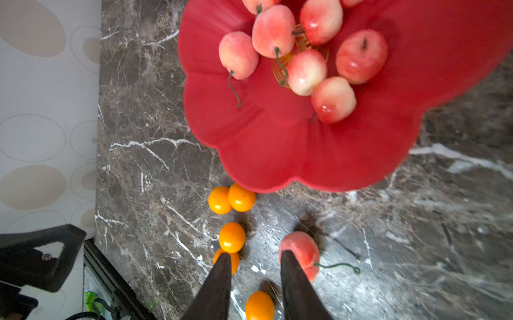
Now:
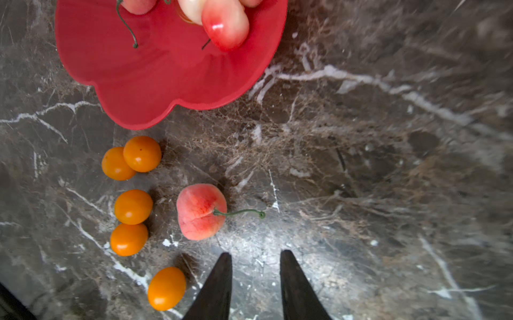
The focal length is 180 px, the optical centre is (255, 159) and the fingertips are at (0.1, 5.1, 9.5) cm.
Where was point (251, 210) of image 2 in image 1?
[345, 265]
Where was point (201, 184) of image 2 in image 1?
[298, 233]
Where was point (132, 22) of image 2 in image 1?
[235, 85]
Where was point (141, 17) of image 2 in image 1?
[242, 80]
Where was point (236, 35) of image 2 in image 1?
[345, 116]
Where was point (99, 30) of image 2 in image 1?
[212, 95]
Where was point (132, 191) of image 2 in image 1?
[230, 225]
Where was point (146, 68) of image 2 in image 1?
[249, 127]
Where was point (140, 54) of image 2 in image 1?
[240, 112]
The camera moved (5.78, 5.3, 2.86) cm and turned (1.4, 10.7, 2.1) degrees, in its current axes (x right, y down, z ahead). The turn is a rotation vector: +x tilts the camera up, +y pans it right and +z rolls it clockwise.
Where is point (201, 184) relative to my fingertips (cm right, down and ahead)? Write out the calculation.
Same point in image 1: (298, 233)
Lens distortion: small
With the camera's turn undone = (298, 233) rotated by (-1.4, -10.7, -2.1) degrees = (267, 235)
Parallax in x = 267 - 201 = 66 px
Pixels from centre = 267 - 255 = 12 px
Depth = (focal length * move right - pixels from centre * move ahead) / parallax = (180 * 5.78 - 12 * 2.86) / 66 = (1040.4 - 34.32) / 66 = 1006.08 / 66 = 15.2 cm
Right of the camera = (x - centre x) * depth / focal length = (201 - 255) * 15.2 / 180 = -4.6 cm
Down from the camera = (y - centre y) * depth / focal length = (184 - 159) * 15.2 / 180 = 2.1 cm
From the fingertips = (right, down, depth) - fingertips = (-4.6, 2.1, 15.2) - (0.1, 5.1, 9.5) = (-4.7, -3.0, 5.7) cm
Would the fingertips close on that exact spot? no
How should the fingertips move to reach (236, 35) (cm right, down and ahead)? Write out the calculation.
Same point in image 1: (345, 116)
Lens distortion: small
With the camera's turn undone = (345, 116) rotated by (-1.4, -10.7, -2.1) degrees = (304, 121)
Parallax in y = 121 - 35 = 86 px
Pixels from centre = 121 - 159 = -38 px
Depth = (focal length * move down - pixels from centre * move ahead) / parallax = (180 * 5.3 - (-38) * 2.86) / 86 = (954 - (-108.68)) / 86 = 1062.68 / 86 = 12.4 cm
Right of the camera ~ -1.3 cm
Down from the camera ~ -8.0 cm
From the fingertips = (right, down, depth) - fingertips = (-1.3, -8.0, 12.4) - (0.1, 5.1, 9.5) = (-1.4, -13.1, 2.9) cm
Would the fingertips close on that exact spot? no
